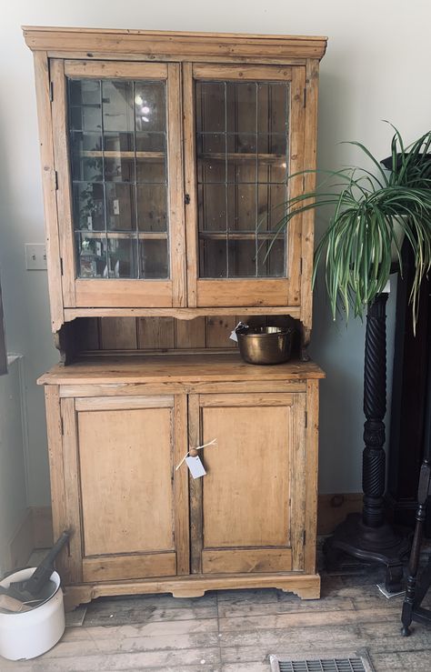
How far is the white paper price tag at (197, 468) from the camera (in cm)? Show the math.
Edge pixels: (190, 455), (199, 478)
Actual size: about 8.5 cm
Size in pixels = sqrt((199 - 190)^2 + (478 - 455)^2) = 25 px
Focal length: about 480 px
Depth = focal length * actual size / size in pixels = 480 * 8.5 / 25 = 163.2 cm
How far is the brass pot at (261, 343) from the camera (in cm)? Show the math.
Edge pixels: (238, 345), (292, 345)
Actual size: about 20.0 cm
Size in pixels = 292 - 238 = 54 px
Depth = focal length * actual size / size in pixels = 480 * 20.0 / 54 = 177.8 cm
